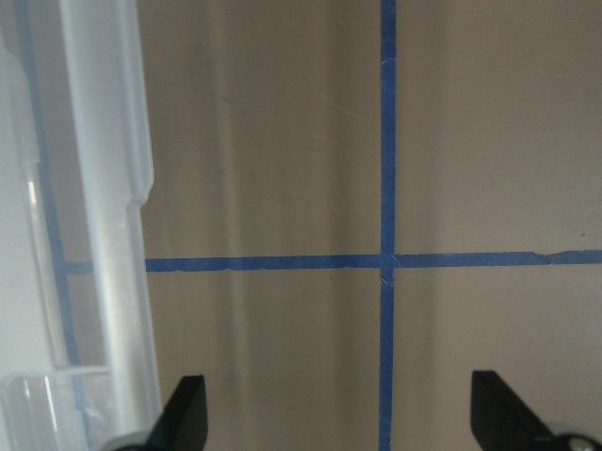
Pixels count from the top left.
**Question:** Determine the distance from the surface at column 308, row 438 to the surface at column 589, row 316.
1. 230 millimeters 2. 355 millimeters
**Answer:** 1. 230 millimeters

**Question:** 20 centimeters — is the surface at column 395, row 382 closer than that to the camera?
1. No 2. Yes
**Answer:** 1. No

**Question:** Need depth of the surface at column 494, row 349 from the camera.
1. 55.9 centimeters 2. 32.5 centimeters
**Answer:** 2. 32.5 centimeters

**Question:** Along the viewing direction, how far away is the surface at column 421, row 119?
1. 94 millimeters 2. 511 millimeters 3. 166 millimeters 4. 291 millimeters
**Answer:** 4. 291 millimeters

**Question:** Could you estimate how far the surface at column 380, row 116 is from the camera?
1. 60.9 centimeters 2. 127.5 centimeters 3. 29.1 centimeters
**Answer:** 3. 29.1 centimeters

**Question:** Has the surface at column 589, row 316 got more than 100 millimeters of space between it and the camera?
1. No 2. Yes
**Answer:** 2. Yes

